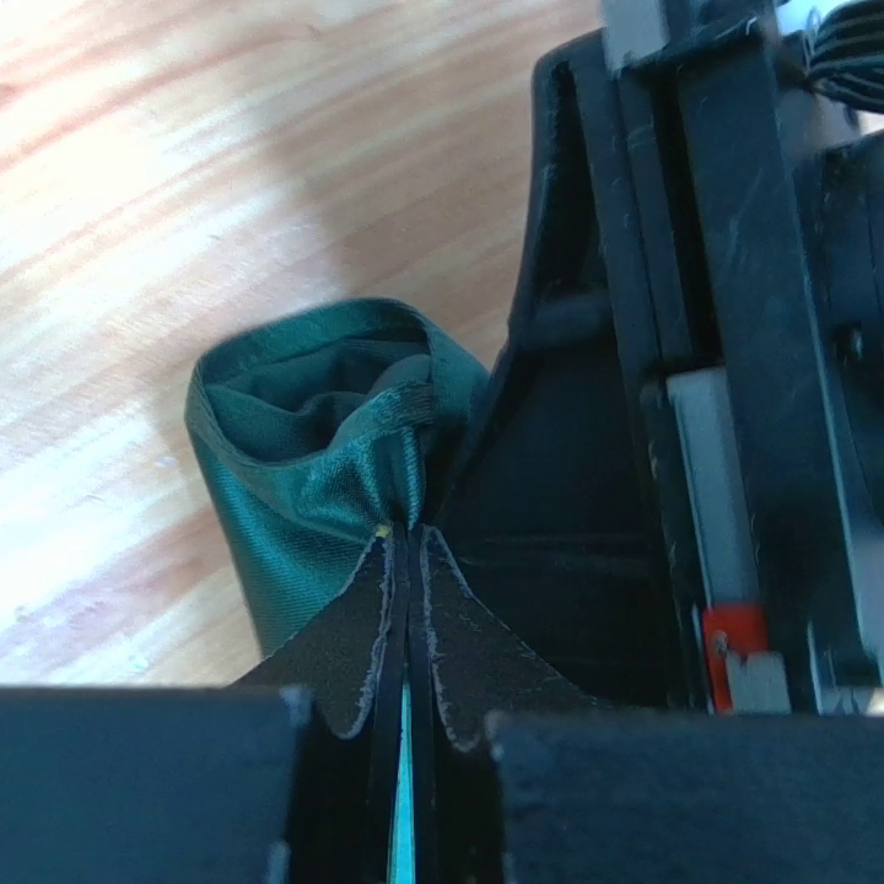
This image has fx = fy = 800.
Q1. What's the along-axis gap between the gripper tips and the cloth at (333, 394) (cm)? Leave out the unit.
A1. 4

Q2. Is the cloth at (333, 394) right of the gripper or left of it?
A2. left

